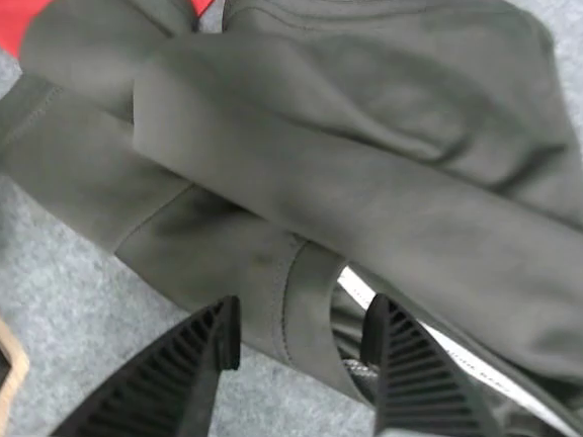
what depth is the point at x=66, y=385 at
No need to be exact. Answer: About 20 centimeters.
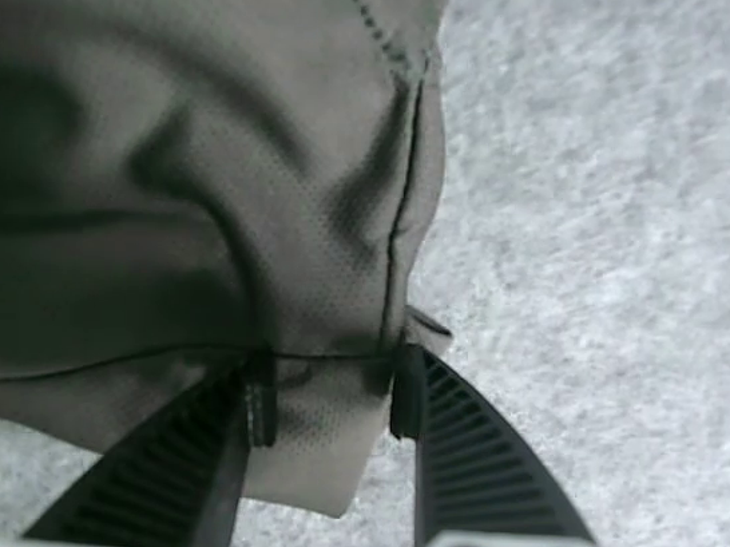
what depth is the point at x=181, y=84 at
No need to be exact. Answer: About 11 centimeters.
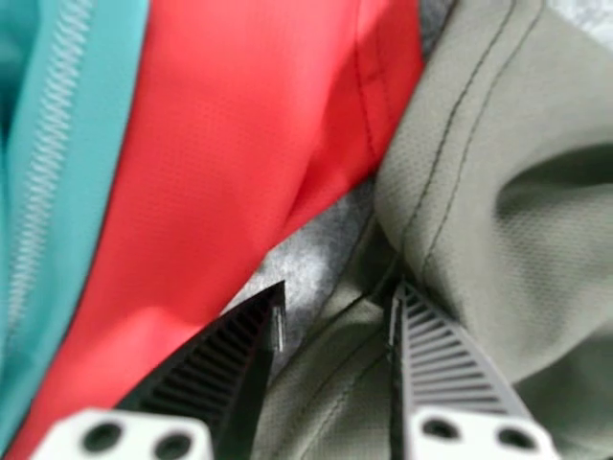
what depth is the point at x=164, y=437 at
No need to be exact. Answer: About 7 centimeters.
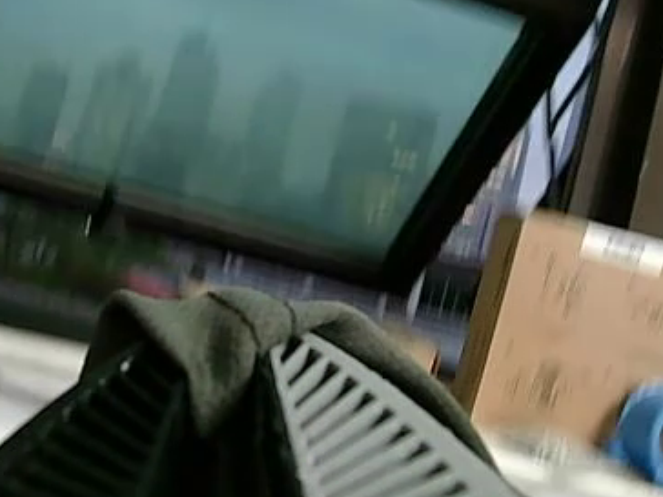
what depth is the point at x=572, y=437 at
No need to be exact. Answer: About 60 centimeters.
